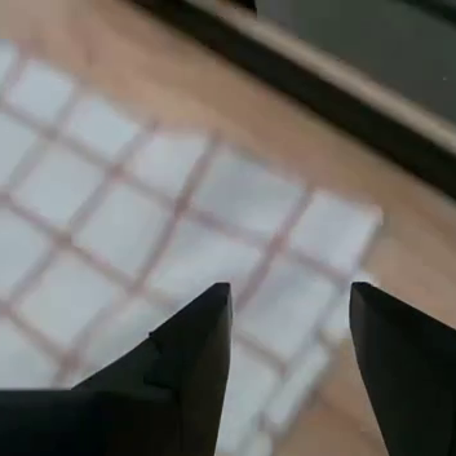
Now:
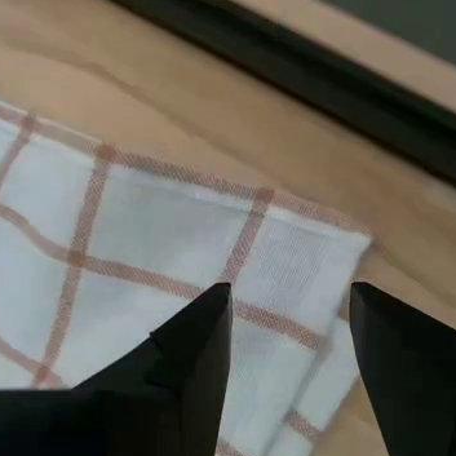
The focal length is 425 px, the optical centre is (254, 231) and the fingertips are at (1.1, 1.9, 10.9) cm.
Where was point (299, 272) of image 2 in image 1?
[334, 235]
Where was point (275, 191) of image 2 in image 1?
[322, 183]
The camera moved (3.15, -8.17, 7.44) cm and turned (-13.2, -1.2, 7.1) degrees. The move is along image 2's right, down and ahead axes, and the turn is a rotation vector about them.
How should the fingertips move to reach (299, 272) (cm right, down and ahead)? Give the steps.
Match in image 1: (334, 235)
Lens distortion: small
With the camera's turn undone = (334, 235) rotated by (13.2, 1.2, -7.1) degrees = (339, 125)
Disparity in y = 125 - 272 = -147 px
Pixels from centre = 125 - 231 = -106 px
Depth = (focal length · move down - pixels from centre · move ahead) / disparity = (425 · (-8.17) - (-106) · 7.44) / (-147) = (-3472.25 - (-788.64)) / (-147) = -2683.61 / (-147) = 18.3 cm
Right of the camera = (x - centre x) · depth / focal length = (299 - 254) · 18.3 / 425 = 1.9 cm
Down from the camera = (y - centre y) · depth / focal length = (272 - 231) · 18.3 / 425 = 1.8 cm
Offset = (right, down, depth) - fingertips = (1.9, 1.8, 18.3) - (1.1, 1.9, 10.9) = (0.8, -0.1, 7.4) cm
Would the fingertips close on that exact spot? no
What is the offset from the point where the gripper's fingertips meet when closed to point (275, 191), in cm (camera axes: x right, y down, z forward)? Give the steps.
Match in image 1: (322, 183)
Lens distortion: small
With the camera's turn undone = (322, 183) rotated by (13.2, 1.2, -7.1) degrees = (322, 70)
Disparity in y = 70 - 191 = -121 px
Pixels from centre = 70 - 231 = -161 px
Depth = (focal length · move down - pixels from centre · move ahead) / disparity = (425 · (-8.17) - (-161) · 7.44) / (-121) = (-3472.25 - (-1197.84)) / (-121) = -2274.41 / (-121) = 18.8 cm
Right of the camera = (x - centre x) · depth / focal length = (275 - 254) · 18.8 / 425 = 0.9 cm
Down from the camera = (y - centre y) · depth / focal length = (191 - 231) · 18.8 / 425 = -1.8 cm
Offset = (right, down, depth) - fingertips = (0.9, -1.8, 18.8) - (1.1, 1.9, 10.9) = (-0.2, -3.7, 7.9) cm
Would the fingertips close on that exact spot? no
